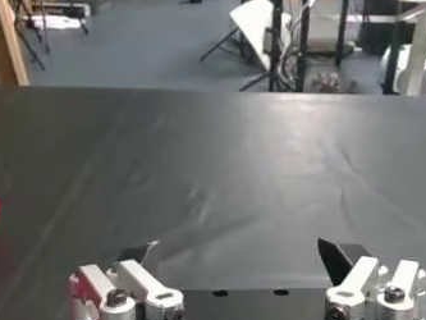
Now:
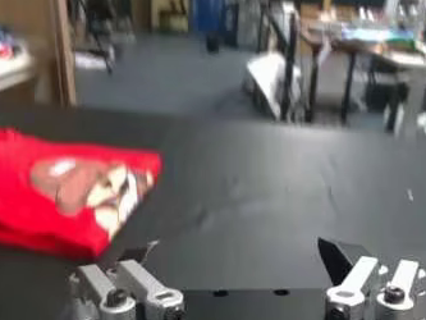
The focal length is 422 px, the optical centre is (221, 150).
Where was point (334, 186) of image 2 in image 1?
[345, 188]
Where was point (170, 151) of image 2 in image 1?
[111, 148]
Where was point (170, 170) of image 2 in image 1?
[106, 182]
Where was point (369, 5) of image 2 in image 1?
out of view
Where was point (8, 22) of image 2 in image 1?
out of view
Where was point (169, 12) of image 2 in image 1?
out of view
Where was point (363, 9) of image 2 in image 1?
out of view
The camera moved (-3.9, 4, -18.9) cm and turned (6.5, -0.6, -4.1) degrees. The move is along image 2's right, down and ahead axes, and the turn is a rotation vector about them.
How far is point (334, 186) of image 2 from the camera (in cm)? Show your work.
Same point in image 1: (345, 188)
Lens distortion: small
Without the rotation = (345, 188) rotated by (-6.5, 0.6, 4.1) degrees = (347, 246)
Parallax in y = 246 - 186 = 60 px
Pixels from centre = 246 - 150 = 96 px
Depth = (focal length × move down - pixels from centre × move ahead) / parallax = (422 × 4 - 96 × (-18.9)) / 60 = (1688 - (-1814.4)) / 60 = 3502.4 / 60 = 58.4 cm
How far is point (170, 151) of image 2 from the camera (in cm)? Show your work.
Same point in image 1: (111, 148)
Lens distortion: small
Without the rotation = (111, 148) rotated by (-6.5, 0.6, 4.1) degrees = (114, 188)
Parallax in x = 114 - 170 = -56 px
Pixels from centre = 114 - 221 = -107 px
Depth = (focal length × move right - pixels from centre × move ahead) / parallax = (422 × (-3.9) - (-107) × (-18.9)) / (-56) = (-1645.8 - 2022.3) / (-56) = -3668.1 / (-56) = 65.5 cm
